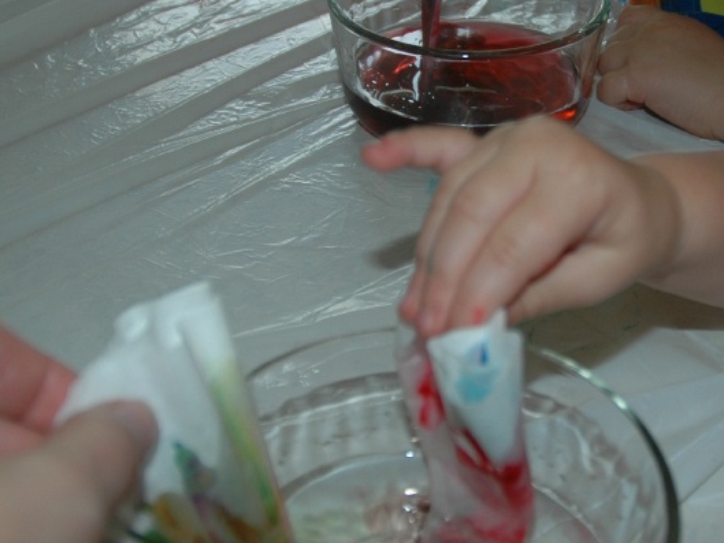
Operator: i need the depth for the glass bowl rim at (x=476, y=52)
Robot: 81.6 cm
